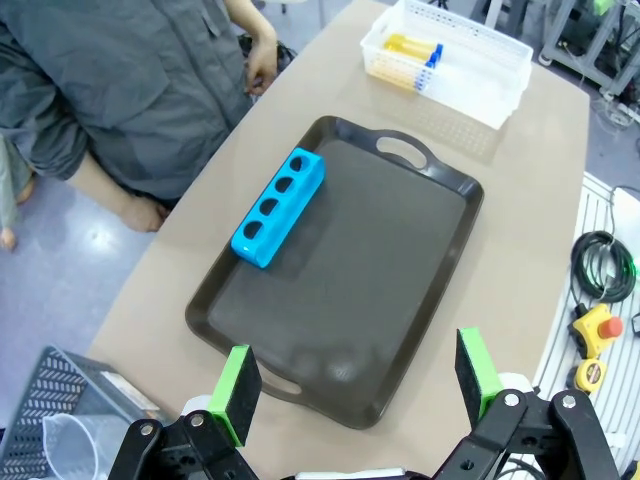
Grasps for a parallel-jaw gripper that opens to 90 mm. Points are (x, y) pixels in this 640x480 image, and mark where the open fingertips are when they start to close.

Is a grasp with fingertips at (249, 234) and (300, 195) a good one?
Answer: No

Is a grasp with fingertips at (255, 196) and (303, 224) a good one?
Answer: Yes

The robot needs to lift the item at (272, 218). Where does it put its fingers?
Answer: [[256, 195], [305, 219]]

